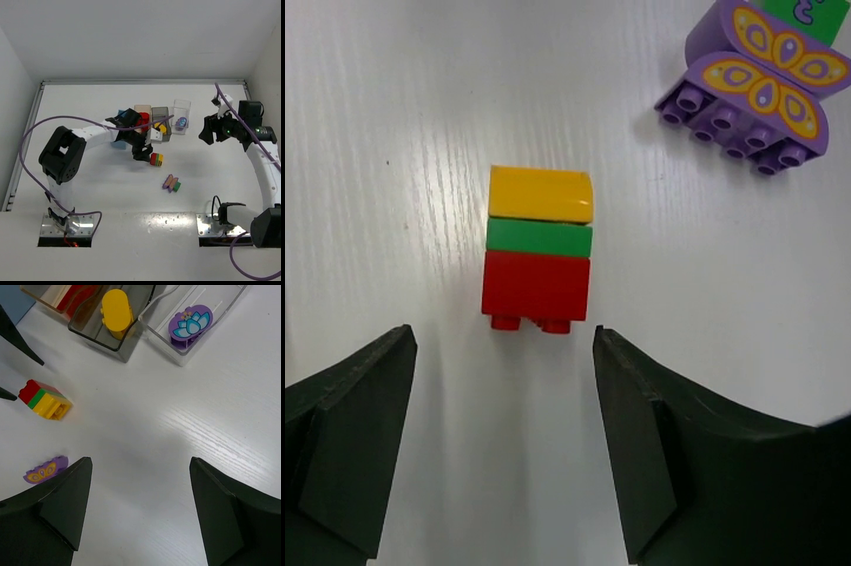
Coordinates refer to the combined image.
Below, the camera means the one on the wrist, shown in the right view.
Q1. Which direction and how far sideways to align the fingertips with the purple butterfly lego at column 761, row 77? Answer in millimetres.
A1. Right by 98mm.

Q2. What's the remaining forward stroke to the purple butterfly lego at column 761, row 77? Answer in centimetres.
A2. 8.9cm.

